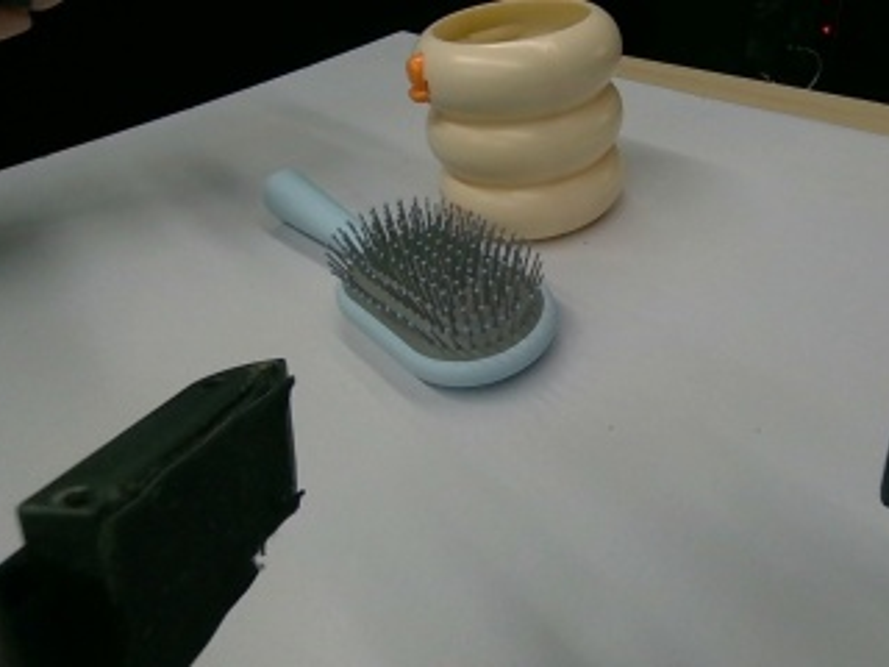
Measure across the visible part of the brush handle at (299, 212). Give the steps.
True span ≈ 2.7 cm
Edges: (289, 226), (319, 190)
Apparent span = √((319 − 289)² + (226 − 190)²) = 47 px
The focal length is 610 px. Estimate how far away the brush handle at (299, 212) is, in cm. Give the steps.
Depth = focal length × true span ÷ apparent span = 610 × 2.7 ÷ 47 = 35.0 cm
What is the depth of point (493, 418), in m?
0.231
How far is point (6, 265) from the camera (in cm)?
37.5
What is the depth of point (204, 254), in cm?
35.6
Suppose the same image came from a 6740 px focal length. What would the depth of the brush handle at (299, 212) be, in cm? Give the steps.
Depth = focal length × true span ÷ apparent span = 6740 × 2.7 ÷ 47 = 387.2 cm
